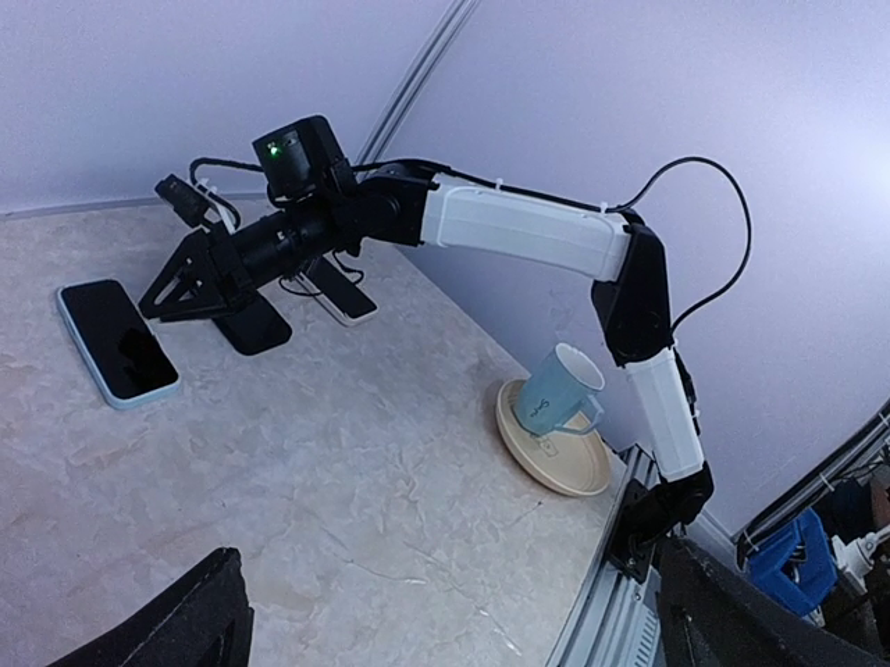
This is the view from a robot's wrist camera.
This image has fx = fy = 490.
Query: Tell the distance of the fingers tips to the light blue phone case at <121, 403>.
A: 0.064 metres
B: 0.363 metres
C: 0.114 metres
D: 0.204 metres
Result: B
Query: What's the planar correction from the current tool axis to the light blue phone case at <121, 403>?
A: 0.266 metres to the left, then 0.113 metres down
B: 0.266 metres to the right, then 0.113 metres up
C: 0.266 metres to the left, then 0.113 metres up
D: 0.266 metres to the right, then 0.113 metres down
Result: A
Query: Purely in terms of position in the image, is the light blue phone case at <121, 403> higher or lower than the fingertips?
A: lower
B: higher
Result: B
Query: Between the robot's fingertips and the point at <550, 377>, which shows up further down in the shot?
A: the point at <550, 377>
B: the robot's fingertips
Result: B
